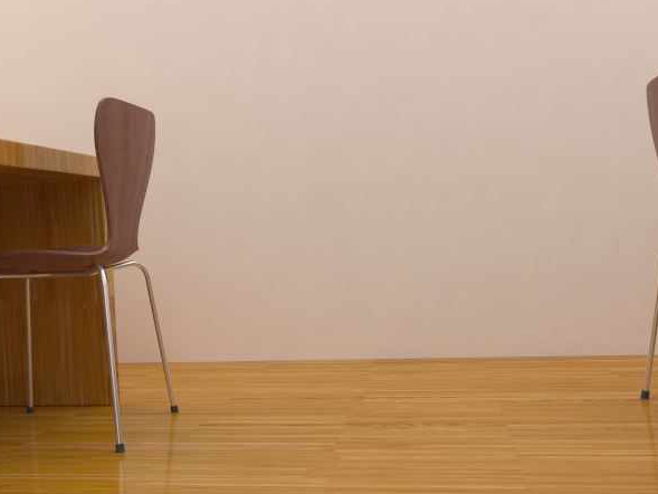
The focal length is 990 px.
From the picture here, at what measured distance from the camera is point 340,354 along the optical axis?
3.08 m

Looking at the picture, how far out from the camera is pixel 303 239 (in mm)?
3087

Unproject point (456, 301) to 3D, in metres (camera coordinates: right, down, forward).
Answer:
(0.38, 0.17, 3.04)

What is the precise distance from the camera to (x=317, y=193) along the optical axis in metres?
3.08

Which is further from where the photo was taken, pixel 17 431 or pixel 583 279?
pixel 583 279

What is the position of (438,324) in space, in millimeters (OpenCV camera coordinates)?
(331, 237, 3049)

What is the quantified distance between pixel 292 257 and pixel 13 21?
118 centimetres

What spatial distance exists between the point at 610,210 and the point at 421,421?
1188 millimetres

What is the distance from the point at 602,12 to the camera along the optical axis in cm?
298

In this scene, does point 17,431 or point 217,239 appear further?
point 217,239

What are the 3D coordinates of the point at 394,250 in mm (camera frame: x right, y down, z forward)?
(199, 13, 3058)

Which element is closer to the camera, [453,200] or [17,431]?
[17,431]

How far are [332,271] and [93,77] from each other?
3.22ft

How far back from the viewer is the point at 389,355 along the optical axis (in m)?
3.07

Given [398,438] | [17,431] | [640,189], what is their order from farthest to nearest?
[640,189] > [17,431] > [398,438]

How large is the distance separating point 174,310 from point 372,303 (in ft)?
2.07

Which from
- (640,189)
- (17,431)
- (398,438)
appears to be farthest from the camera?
(640,189)

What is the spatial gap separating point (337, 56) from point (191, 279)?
826 millimetres

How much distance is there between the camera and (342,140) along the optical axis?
3.06 m

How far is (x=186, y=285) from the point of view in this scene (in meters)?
3.13

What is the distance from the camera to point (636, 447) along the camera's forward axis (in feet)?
5.96

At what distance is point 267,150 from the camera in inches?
122

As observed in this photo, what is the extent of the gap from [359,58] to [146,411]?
1330 millimetres
